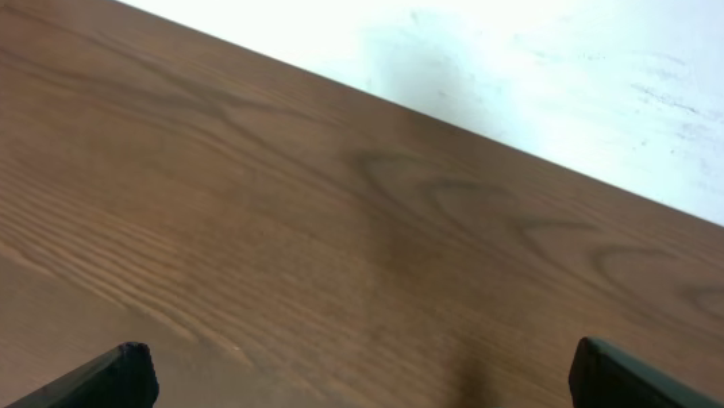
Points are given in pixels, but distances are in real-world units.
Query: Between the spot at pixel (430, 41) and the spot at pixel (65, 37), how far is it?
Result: That's roughly 47.2 centimetres.
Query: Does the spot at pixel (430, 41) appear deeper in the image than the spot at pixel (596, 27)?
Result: Yes.
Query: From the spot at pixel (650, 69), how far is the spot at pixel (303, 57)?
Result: It comes to 37.7 centimetres.
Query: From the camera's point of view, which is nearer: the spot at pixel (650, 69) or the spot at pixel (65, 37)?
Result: The spot at pixel (650, 69) sits closer.
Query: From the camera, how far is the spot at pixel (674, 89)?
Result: Its depth is about 40.8 centimetres.
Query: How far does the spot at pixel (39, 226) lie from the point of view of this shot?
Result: Approximately 44.8 centimetres.
